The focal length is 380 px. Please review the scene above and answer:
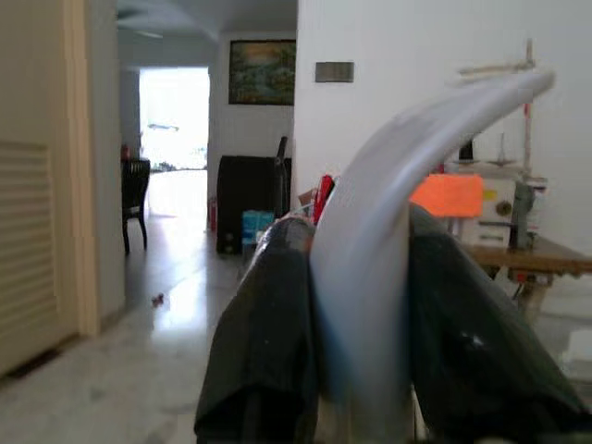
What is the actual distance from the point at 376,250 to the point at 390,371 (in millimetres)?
23

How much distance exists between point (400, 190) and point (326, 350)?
3.2cm

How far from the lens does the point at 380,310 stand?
64 millimetres

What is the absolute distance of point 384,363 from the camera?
6.7 centimetres

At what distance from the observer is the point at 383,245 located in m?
0.062

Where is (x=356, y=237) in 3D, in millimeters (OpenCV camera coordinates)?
(10, 3, 63)

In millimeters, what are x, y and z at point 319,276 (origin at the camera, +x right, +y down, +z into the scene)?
(4, 11, 68)

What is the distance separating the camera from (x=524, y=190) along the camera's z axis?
101.0 centimetres

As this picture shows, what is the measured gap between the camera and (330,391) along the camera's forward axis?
2.78 inches

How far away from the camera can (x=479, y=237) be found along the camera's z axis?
1004 millimetres

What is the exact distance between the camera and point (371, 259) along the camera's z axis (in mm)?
63

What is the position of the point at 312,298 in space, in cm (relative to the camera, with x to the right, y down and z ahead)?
(0.3, 1.5, 7.0)

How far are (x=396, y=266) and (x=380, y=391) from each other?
0.94 inches

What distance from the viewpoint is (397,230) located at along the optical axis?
0.206ft

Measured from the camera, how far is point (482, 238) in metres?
1.008
